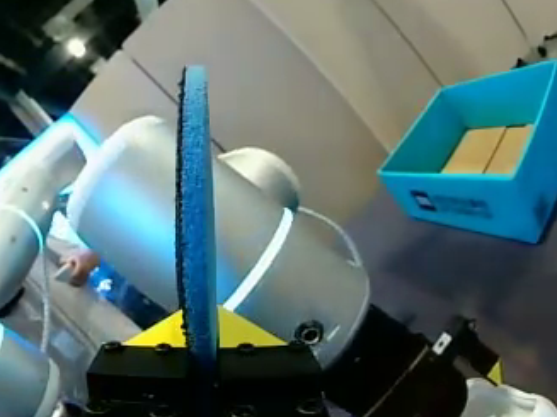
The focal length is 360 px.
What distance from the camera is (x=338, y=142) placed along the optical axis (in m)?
1.927

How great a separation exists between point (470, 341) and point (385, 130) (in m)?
1.864

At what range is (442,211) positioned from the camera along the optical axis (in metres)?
0.659

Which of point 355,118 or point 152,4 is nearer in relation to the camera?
point 355,118

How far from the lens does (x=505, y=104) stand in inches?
26.12

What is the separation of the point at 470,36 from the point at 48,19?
617.6cm

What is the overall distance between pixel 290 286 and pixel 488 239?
530 mm

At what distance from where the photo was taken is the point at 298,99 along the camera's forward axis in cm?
183.7

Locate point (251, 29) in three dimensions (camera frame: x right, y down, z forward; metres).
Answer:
(-0.114, -0.927, 1.705)

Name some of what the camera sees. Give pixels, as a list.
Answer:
- black insole [195,184]

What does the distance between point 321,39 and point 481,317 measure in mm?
1717

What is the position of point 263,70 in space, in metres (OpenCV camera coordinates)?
(-0.063, -0.714, 1.775)

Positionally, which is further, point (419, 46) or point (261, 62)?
point (419, 46)

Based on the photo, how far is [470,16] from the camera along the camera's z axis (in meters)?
1.936

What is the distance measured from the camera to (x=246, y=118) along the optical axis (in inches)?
72.63

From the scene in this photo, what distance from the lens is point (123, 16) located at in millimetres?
5488

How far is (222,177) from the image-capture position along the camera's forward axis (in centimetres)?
20.0

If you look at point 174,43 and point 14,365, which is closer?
point 14,365
